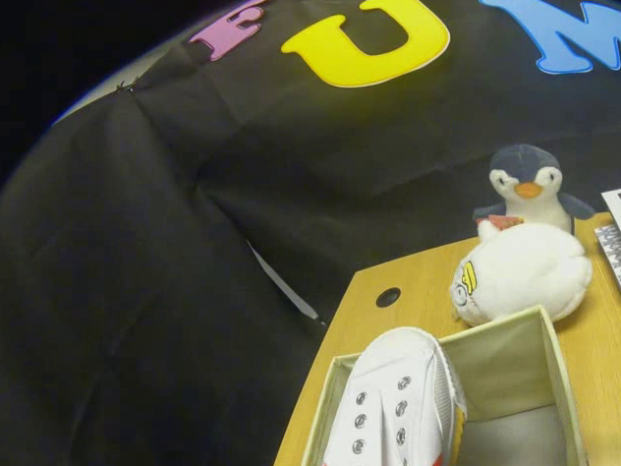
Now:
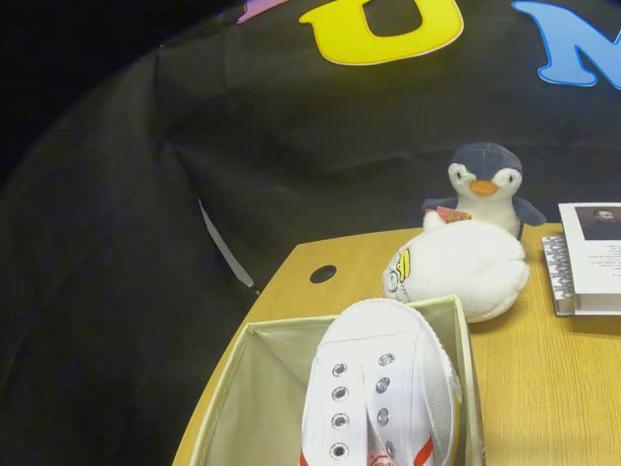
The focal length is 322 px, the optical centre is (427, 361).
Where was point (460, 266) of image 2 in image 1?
[525, 270]
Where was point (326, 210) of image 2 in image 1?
[378, 235]
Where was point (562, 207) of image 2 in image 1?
[606, 196]
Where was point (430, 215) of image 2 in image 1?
[483, 225]
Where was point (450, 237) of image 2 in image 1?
[507, 243]
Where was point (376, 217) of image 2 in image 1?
[429, 234]
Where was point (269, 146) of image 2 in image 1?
[304, 181]
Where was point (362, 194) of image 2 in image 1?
[409, 213]
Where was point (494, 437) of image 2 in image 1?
[587, 435]
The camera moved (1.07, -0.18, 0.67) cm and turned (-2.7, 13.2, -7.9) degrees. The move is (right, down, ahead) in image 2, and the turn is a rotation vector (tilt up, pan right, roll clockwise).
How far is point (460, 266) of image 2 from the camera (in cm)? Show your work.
Match in image 1: (525, 270)
Lens distortion: too large to triangulate
Depth by eye ≈ 36.5 cm
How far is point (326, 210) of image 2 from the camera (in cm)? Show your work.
Match in image 1: (378, 235)
Lens distortion: too large to triangulate
Depth by eye ≈ 68.2 cm
